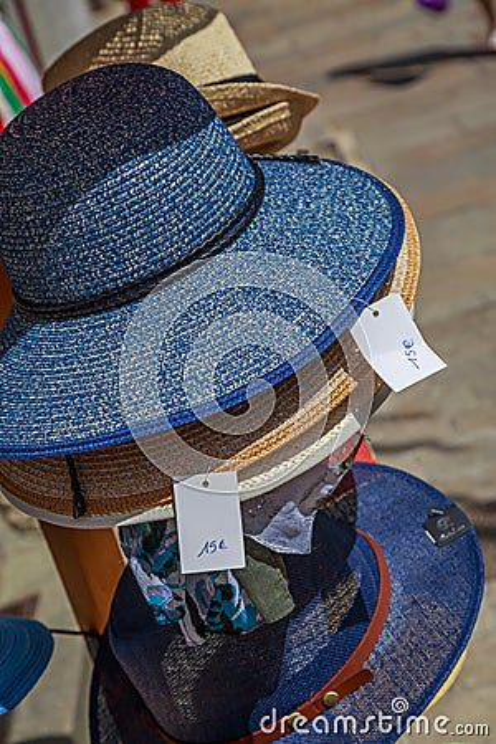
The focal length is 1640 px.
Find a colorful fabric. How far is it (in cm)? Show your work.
Pixel: (184, 589)
Opposite edges: (121, 533), (247, 632)
Apparent span = √((247 − 121)² + (632 − 533)²) = 160 px
Real span ≈ 12.9 cm
Depth = focal length × real span ÷ apparent span = 1640 × 12.9 ÷ 160 = 132.2 cm
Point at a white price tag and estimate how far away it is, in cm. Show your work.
Pixel: (209, 523)
Opposite edges: (207, 475), (212, 569)
Apparent span = √((212 − 207)² + (569 − 475)²) = 94 px
Real span ≈ 7.0 cm
Depth = focal length × real span ÷ apparent span = 1640 × 7.0 ÷ 94 = 122.1 cm
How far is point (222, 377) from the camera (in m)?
1.183
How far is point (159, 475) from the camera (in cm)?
123.2
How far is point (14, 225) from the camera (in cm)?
124.0
